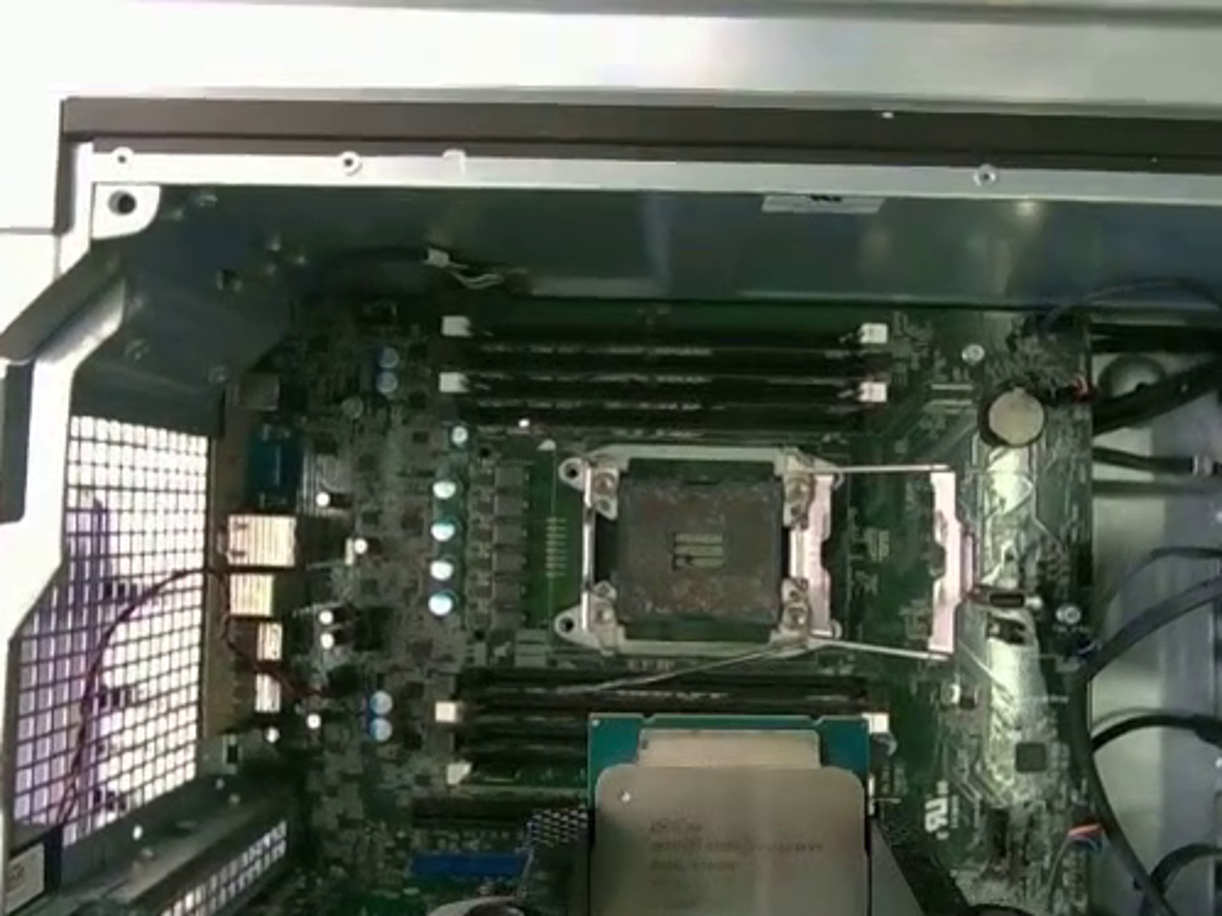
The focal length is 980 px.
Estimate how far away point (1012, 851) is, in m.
0.347
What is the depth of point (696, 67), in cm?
38.4
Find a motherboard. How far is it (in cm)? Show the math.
Location: (542, 515)
Opposite edges: (228, 619), (1083, 610)
Apparent size = √((1083 - 228)² + (619 - 610)²) = 855 px
Real size ≈ 30.0 cm
Distance from the camera = focal length × real size / apparent size = 980 × 30.0 / 855 = 34.4 cm
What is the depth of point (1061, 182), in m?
0.207
